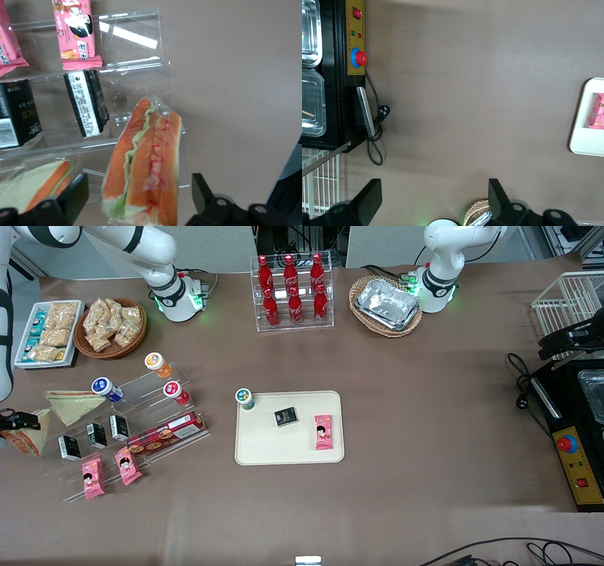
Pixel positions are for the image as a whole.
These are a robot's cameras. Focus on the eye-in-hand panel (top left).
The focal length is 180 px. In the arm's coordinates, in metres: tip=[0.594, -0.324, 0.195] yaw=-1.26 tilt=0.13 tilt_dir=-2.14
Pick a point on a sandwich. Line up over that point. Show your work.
Sandwich: pixel (146, 164)
Where the gripper would land: (141, 175)
Offset right in the image ≈ 0.004 m
Offset up in the image ≈ 0.024 m
Image right, in the arm's axes = (cos(yaw), sin(yaw)) = (cos(-1.26), sin(-1.26)) = (0.306, -0.952)
Image up, in the arm's axes = (-sin(yaw), cos(yaw)) = (0.952, 0.306)
Move = offset right × image right + offset up × image up = 0.004 × (0.306, -0.952) + 0.024 × (0.952, 0.306) = (0.024, 0.004) m
New position = tip + move = (0.594, -0.324) + (0.024, 0.004) = (0.618, -0.320) m
Distance to move = √(0.024² + 0.004²) = 0.024 m
Lined up before moving (within 0.02 m)? 0.024 ≥ 0.02, so no
